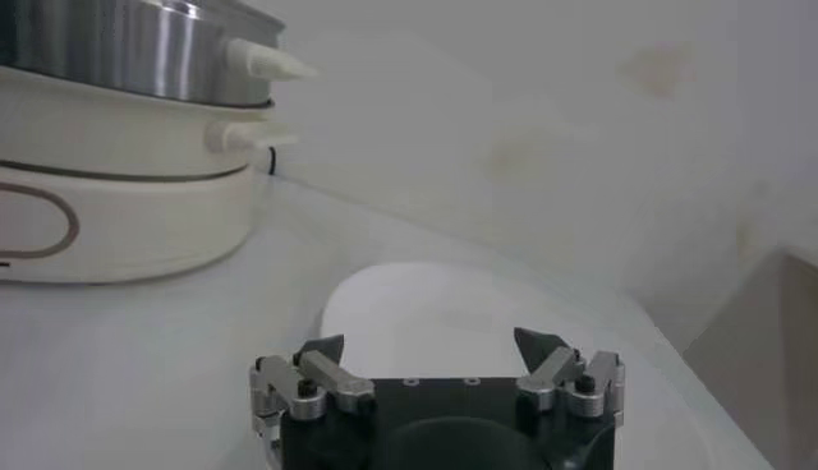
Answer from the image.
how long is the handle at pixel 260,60 2.6 inches
